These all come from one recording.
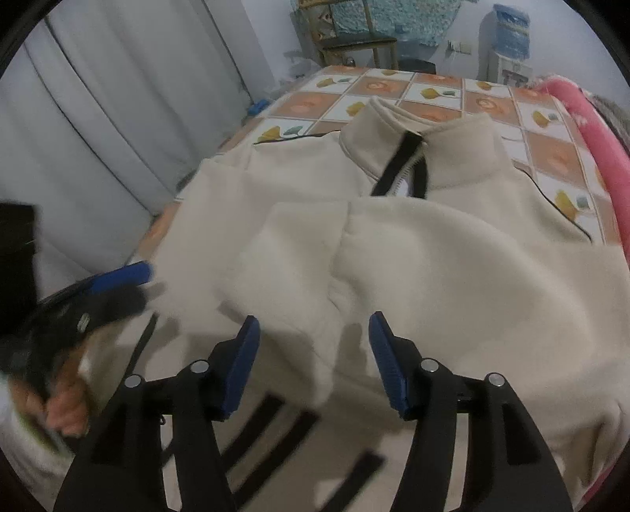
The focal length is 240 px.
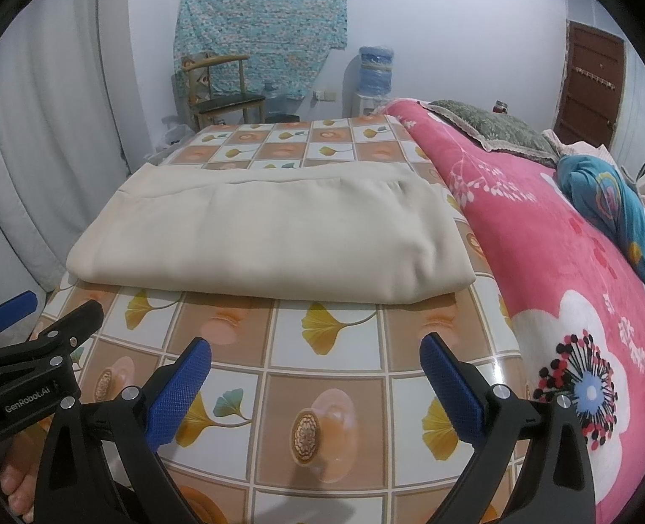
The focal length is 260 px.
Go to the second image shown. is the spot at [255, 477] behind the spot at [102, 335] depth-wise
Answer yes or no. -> no
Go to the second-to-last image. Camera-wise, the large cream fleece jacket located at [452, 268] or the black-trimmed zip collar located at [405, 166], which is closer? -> the large cream fleece jacket
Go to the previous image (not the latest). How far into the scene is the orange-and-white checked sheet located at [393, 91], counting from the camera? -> 346 mm
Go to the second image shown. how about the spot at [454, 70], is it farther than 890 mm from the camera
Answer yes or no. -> yes
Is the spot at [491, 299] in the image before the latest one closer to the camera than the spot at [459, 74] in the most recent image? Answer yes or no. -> yes
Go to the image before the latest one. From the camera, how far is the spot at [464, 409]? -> 64 mm
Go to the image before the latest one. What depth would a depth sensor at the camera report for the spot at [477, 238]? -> 151 mm
